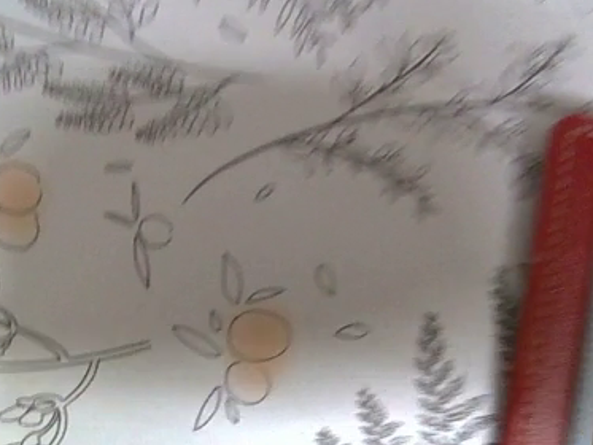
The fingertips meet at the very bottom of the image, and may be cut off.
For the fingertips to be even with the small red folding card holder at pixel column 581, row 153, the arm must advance 0.050 m.
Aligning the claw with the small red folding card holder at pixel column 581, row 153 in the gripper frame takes 0.059 m to the right and 0.025 m up.
